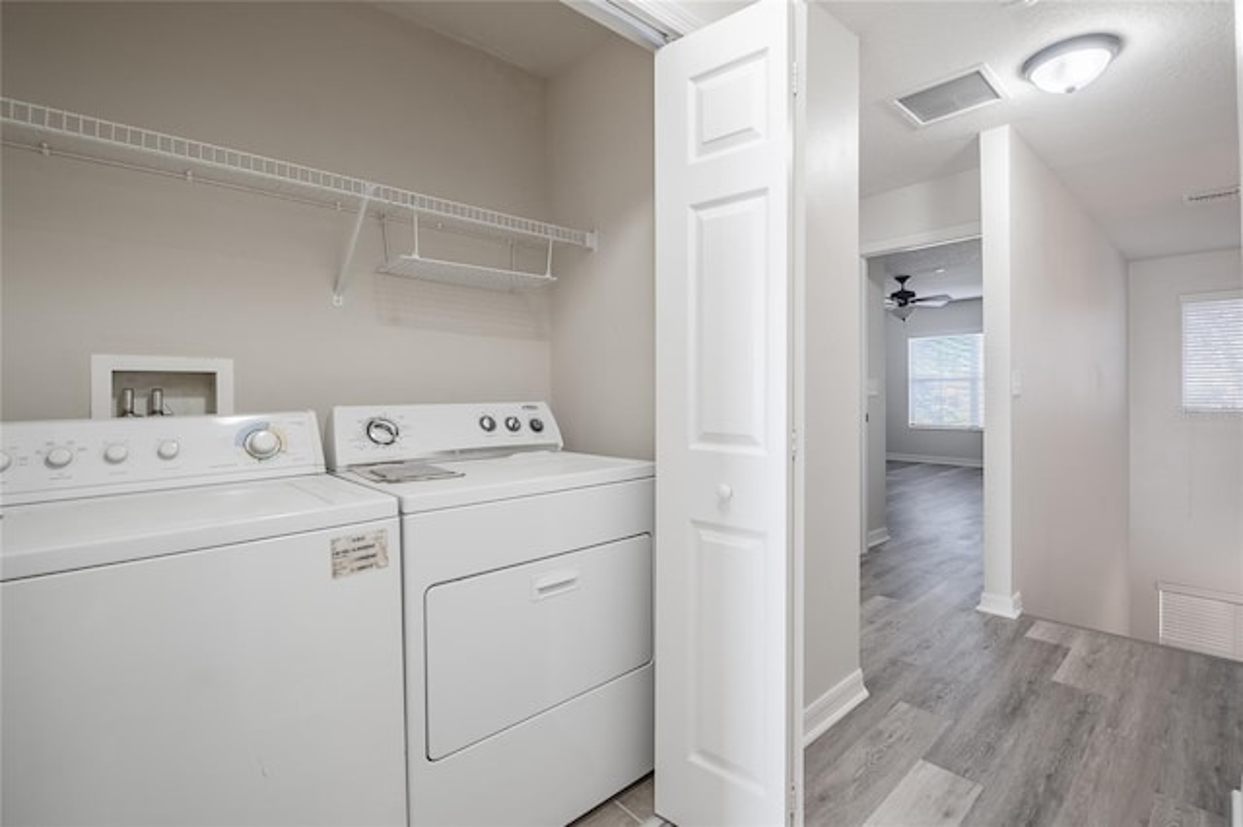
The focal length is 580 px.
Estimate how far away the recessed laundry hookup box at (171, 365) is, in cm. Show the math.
Opposite edges: (90, 386), (234, 386)
Actual size ≈ 38.9 cm
Apparent size = 234 − 90 = 144 px
Distance from the camera = focal length × actual size / apparent size = 580 × 38.9 / 144 = 156.7 cm
